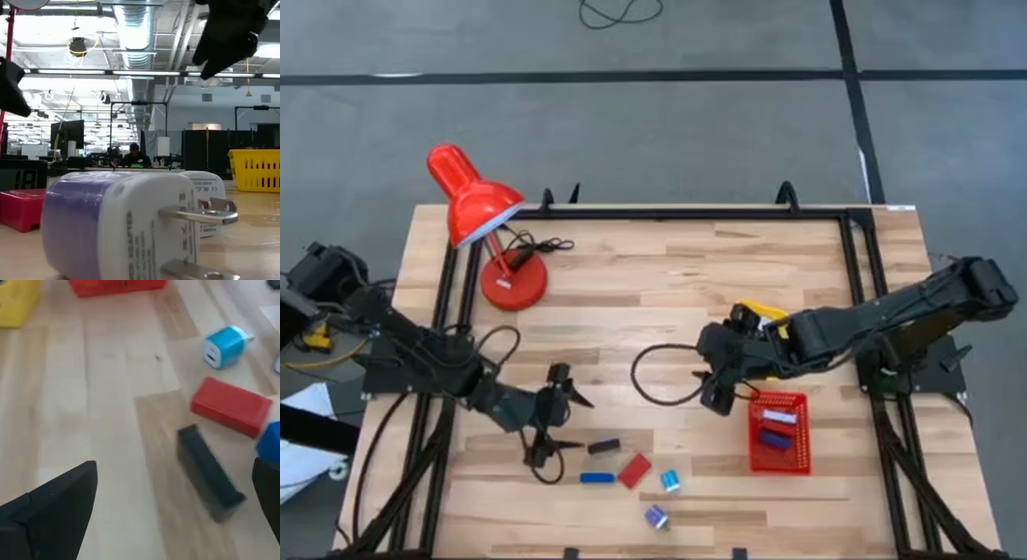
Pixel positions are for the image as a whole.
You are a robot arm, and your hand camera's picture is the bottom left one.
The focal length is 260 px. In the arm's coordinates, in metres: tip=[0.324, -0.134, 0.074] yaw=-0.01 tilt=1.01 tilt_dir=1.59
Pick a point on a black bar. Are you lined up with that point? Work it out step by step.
Black bar: pixel (211, 473)
Going straight down, the gripper lands at: (175, 525)
Error right in the picture ≈ 0.023 m
Error up in the picture ≈ 0.021 m
Picture right, in the arm's axes = (cos(yaw), sin(yaw)) = (cos(-0.01), sin(-0.01)) = (1.000, -0.010)
Picture up, in the arm's axes = (-sin(yaw), cos(yaw)) = (0.010, 1.000)
Move = error right × picture right + error up × picture up = 0.023 × (1.000, -0.010) + 0.021 × (0.010, 1.000) = (0.023, 0.021) m
Target = tip + move = (0.324, -0.134) + (0.023, 0.021) = (0.347, -0.113) m
Distance to move = √(0.023² + 0.021²) = 0.031 m
Lined up (within 0.02 m)? 0.031 ≥ 0.02, so no
